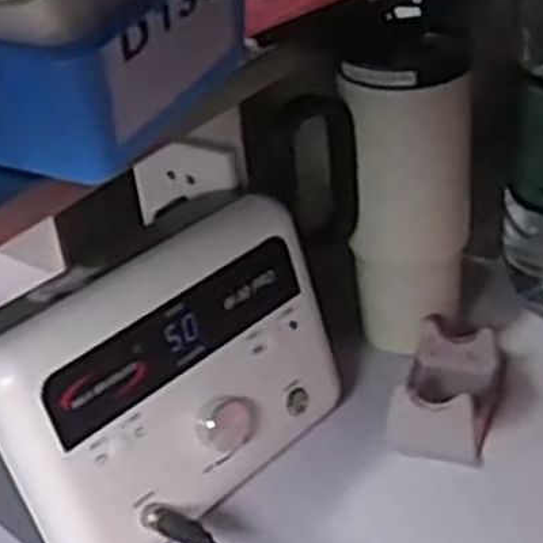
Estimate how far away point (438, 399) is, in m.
0.658
